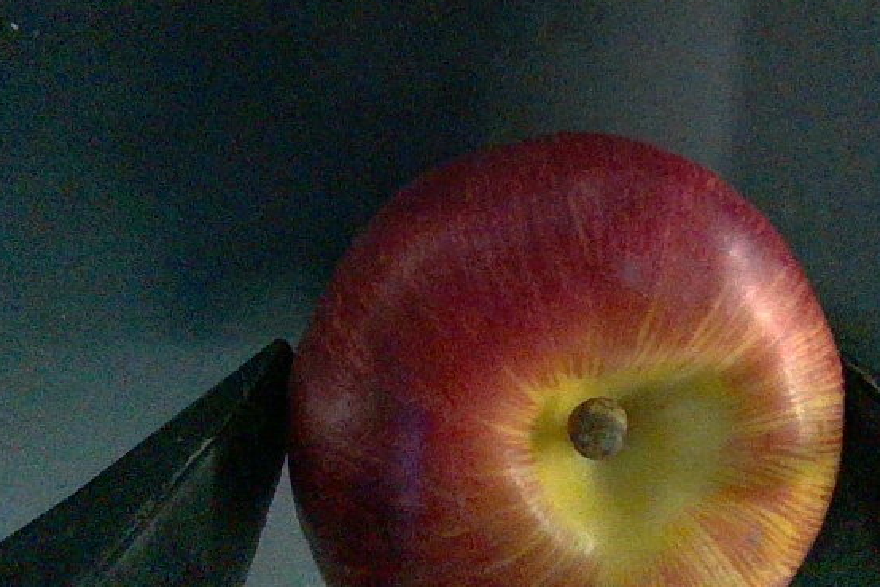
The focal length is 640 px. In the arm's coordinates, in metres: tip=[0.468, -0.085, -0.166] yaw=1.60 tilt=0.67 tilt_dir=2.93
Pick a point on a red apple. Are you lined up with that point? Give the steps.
Red apple: at (567, 385)
Going straight down, the gripper lands at: (552, 367)
Error right in the image ≈ -0.006 m (measured in the arm's xy plane; from this camera angle, the point appears right of the landing spot)
Error up in the image ≈ 0.001 m
Image right, in the arm's axes = (cos(yaw), sin(yaw)) = (cos(1.60), sin(1.60)) = (-0.029, 1.000)
Image up, in the arm's axes = (-sin(yaw), cos(yaw)) = (-1.000, -0.029)
Move = error right * image right + error up * image up = -0.006 * (-0.029, 1.000) + 0.001 * (-1.000, -0.029) = (-0.001, -0.006) m
Goal = tip + move = (0.468, -0.085) + (-0.001, -0.006) = (0.467, -0.091) m
Length of the move = sqrt((-0.001)^2 + (-0.006)^2) = 0.006 m
Lined up (within 0.02 m)? 0.006 < 0.02, so yes
